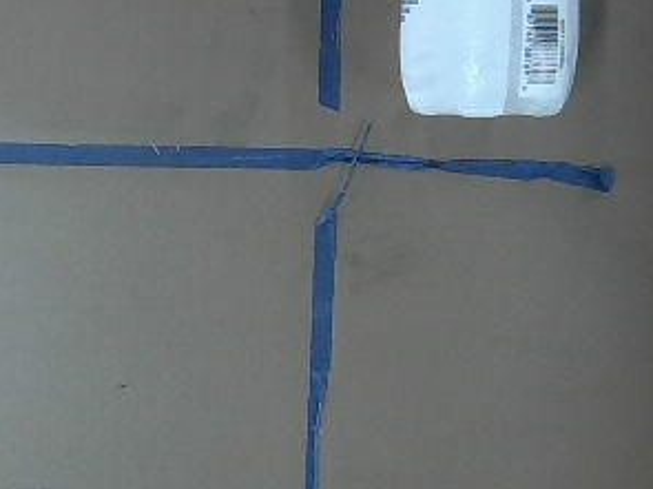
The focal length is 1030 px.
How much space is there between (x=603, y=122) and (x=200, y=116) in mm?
191

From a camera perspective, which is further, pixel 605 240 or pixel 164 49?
pixel 605 240

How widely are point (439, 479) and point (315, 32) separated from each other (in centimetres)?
22.4

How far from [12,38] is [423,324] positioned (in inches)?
9.25

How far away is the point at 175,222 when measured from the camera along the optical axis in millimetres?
481

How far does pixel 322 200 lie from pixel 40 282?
13.7cm

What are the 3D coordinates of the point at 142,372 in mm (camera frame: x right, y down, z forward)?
(-87, 60, 492)

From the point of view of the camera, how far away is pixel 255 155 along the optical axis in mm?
479

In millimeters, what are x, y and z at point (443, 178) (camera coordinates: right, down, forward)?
(55, -32, 490)

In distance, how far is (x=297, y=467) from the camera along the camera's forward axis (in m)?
0.508

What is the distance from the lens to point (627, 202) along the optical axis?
1.641 ft

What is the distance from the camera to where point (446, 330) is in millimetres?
503

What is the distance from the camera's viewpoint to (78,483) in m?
0.499

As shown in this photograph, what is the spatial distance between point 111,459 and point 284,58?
0.680 ft

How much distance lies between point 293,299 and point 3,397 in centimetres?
14.4

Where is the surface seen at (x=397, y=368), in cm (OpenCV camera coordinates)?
(3.4, 5.9, 50.4)

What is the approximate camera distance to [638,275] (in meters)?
0.507

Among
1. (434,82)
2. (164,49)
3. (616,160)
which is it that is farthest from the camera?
(616,160)

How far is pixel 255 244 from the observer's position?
1.596ft

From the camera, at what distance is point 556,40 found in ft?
1.356

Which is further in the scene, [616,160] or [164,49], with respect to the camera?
[616,160]

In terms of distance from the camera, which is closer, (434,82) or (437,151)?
(434,82)

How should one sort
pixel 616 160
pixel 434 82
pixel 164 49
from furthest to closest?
1. pixel 616 160
2. pixel 164 49
3. pixel 434 82
